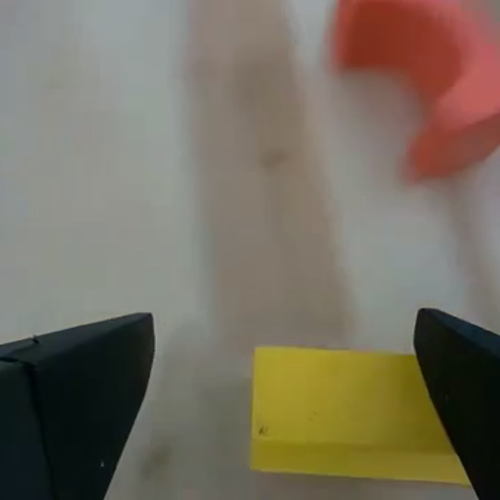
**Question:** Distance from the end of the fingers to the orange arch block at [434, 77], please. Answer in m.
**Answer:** 0.084 m

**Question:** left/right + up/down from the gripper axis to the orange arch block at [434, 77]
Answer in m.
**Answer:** 0.044 m right; 0.059 m up

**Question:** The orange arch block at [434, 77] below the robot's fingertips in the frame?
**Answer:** no

